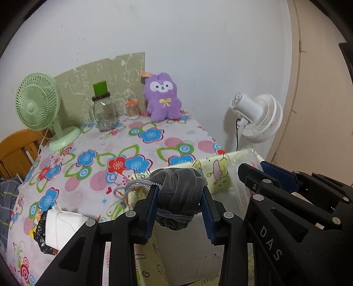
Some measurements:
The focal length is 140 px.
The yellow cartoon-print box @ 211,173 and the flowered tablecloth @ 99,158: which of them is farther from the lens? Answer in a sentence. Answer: The flowered tablecloth is the more distant one.
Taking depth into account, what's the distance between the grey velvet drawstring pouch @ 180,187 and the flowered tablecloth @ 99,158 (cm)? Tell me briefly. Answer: Looks like 31.5 centimetres.
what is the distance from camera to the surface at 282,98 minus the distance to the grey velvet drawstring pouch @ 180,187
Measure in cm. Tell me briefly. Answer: 67.5 centimetres farther.
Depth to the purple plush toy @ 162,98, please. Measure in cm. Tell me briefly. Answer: Depth: 46.8 centimetres.
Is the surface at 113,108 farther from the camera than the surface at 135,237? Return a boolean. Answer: true
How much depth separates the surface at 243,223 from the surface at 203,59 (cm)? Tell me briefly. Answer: By about 45.9 centimetres.
